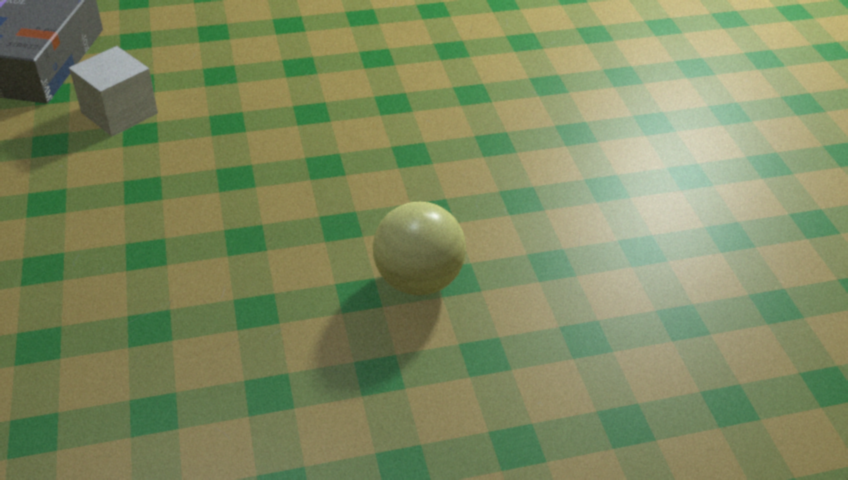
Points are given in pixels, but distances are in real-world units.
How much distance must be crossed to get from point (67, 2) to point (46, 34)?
0.032 metres

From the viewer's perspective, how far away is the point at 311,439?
0.360m

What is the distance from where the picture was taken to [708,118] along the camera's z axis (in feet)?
1.679

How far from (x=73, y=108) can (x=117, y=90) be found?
0.142ft

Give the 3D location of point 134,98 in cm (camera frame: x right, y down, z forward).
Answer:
(-14.7, -7.2, 48.4)

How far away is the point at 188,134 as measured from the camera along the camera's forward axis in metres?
0.489

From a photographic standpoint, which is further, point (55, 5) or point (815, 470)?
point (55, 5)

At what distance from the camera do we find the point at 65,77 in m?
0.518

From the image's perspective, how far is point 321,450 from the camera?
1.171 feet

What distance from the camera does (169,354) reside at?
1.270 feet

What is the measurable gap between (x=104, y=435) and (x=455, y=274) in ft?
0.497

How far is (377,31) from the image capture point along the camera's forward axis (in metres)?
0.563

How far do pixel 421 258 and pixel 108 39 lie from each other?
272 millimetres

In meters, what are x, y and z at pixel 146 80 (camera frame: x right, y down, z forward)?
(-0.141, -0.081, 0.484)

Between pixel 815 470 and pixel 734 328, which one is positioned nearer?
pixel 815 470

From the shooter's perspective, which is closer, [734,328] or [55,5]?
[734,328]

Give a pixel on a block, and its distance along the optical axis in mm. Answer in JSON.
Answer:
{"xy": [114, 90], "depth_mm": 472}

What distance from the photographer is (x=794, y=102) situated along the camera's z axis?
525 millimetres
